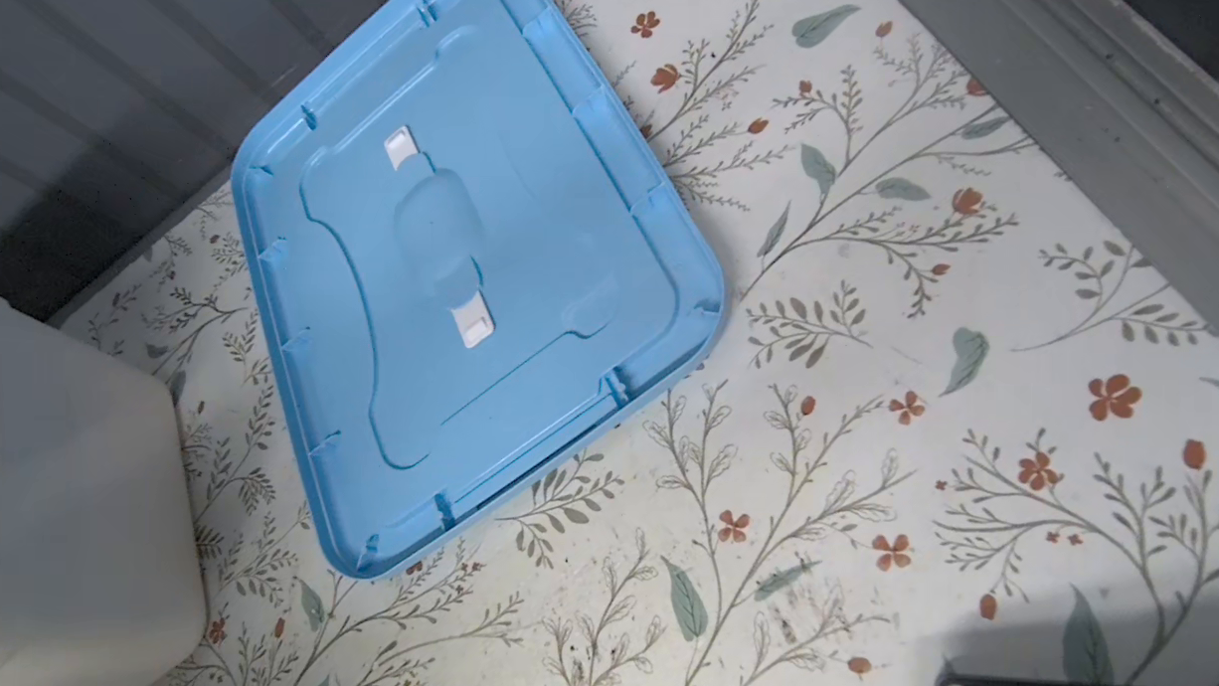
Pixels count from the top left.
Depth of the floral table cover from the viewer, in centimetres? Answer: Approx. 25.5 cm
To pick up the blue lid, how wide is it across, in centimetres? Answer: Approx. 25.1 cm
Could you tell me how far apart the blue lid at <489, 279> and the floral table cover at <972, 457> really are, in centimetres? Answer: Approx. 24.7 cm
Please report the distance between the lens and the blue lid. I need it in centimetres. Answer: Approx. 36.6 cm
